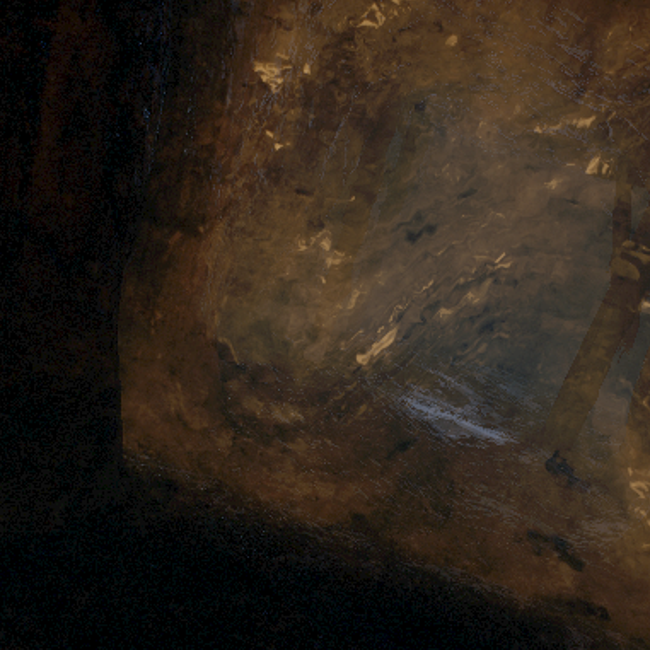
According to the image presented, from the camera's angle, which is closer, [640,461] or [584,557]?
[584,557]

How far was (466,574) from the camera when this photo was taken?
3.89 meters

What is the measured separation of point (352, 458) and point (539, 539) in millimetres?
2004

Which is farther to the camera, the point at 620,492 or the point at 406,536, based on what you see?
the point at 620,492

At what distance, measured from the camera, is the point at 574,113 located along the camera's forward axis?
7.83 m

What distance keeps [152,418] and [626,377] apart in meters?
11.2

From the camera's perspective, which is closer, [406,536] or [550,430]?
[406,536]

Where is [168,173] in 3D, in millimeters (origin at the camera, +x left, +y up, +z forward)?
(1100, 1042, 4268)

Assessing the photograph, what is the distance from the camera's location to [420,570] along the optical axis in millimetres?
3631

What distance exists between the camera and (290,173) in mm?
7032

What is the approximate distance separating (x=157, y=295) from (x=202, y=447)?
1305mm

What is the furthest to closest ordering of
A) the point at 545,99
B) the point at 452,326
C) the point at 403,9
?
the point at 452,326 → the point at 545,99 → the point at 403,9

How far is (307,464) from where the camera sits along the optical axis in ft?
16.4

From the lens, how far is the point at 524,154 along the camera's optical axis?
11.6 m

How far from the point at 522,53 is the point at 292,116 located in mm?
2688

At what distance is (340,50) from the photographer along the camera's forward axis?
258 inches

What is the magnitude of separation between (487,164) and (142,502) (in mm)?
11207

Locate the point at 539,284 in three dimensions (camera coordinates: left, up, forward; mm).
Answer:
(-5042, 918, 12595)

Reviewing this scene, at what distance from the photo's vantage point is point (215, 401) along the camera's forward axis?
519 cm

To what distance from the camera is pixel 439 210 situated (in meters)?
13.1

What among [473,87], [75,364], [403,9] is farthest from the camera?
[473,87]

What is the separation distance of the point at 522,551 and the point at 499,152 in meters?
9.83

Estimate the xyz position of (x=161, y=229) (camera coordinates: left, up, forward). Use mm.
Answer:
(1197, 667, 4376)
